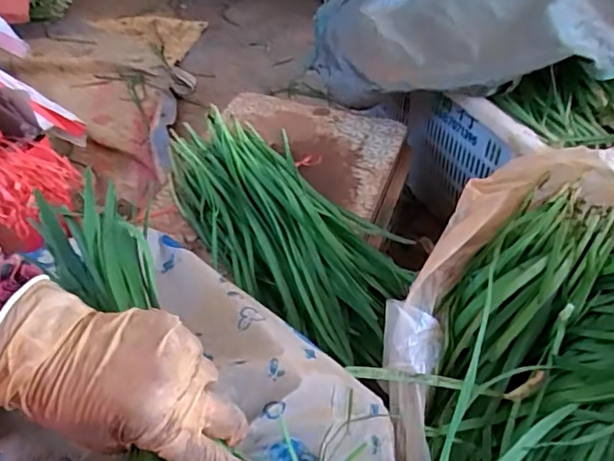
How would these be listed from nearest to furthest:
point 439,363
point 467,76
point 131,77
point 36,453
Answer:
point 36,453 < point 439,363 < point 467,76 < point 131,77

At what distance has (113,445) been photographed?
0.280 meters

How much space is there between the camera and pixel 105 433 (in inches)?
10.75

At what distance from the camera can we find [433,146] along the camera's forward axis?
96.6 cm

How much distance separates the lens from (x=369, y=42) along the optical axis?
89.3cm

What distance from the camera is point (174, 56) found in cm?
157.1

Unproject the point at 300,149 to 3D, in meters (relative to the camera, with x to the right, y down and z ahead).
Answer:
(-0.011, -0.132, 0.866)

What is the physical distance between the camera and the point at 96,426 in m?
0.270

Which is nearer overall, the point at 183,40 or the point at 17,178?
the point at 17,178

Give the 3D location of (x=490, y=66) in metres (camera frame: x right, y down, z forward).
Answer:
(0.260, -0.234, 0.766)

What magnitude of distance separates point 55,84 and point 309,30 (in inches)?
28.26

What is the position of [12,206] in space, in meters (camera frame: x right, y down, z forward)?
(-0.340, -0.028, 0.608)

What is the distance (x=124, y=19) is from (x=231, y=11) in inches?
13.45

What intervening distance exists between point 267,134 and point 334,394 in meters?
0.593

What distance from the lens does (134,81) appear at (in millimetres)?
1483

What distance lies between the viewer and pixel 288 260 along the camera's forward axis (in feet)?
2.037

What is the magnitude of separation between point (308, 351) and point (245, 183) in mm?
320

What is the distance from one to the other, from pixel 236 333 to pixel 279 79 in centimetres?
113.6

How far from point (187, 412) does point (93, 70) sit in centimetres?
144.3

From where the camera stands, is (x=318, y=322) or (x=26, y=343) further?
(x=318, y=322)

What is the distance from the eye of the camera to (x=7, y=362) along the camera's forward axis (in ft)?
0.869

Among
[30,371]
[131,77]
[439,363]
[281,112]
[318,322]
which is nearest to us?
[30,371]

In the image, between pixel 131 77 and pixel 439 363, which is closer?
pixel 439 363
